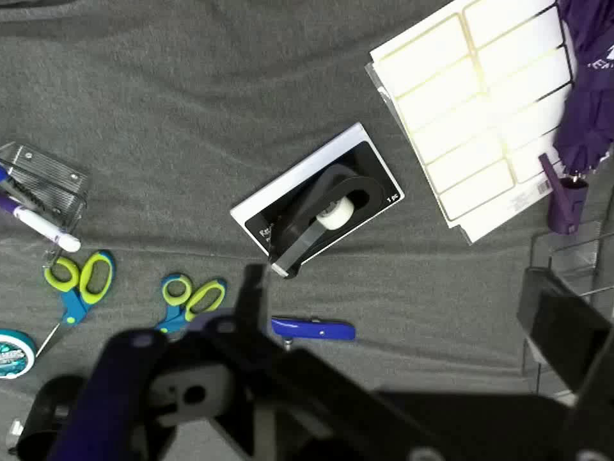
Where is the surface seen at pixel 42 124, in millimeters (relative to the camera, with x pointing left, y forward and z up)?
(287, 514, 115)

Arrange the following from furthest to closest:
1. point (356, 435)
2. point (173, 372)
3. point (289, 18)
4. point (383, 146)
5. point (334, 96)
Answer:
point (383, 146) → point (334, 96) → point (289, 18) → point (173, 372) → point (356, 435)

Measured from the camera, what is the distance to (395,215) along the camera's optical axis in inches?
25.51

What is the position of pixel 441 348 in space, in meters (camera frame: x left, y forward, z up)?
(-0.230, 0.797, -0.202)

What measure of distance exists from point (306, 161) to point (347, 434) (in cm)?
51.2

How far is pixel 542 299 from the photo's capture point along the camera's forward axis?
14.6 centimetres

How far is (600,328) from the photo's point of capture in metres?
0.12

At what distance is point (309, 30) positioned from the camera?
0.51 meters

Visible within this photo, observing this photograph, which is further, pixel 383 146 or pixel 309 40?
pixel 383 146

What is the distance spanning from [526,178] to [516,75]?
15.0cm

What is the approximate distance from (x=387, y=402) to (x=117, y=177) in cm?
54.3

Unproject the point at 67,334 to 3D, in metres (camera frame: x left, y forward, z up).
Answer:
(0.334, 0.658, -0.145)

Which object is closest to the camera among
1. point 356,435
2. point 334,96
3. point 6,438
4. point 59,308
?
point 356,435

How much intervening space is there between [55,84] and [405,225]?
1.500ft

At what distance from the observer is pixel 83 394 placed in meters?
0.09

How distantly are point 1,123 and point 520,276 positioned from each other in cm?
73.1

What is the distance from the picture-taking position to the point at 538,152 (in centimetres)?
63.3

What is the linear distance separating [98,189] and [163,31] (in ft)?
0.66

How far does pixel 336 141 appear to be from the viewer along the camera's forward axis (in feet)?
1.86

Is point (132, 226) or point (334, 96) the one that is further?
point (132, 226)

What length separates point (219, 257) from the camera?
637 millimetres

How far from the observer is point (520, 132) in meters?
0.61

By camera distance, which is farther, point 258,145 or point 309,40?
point 258,145
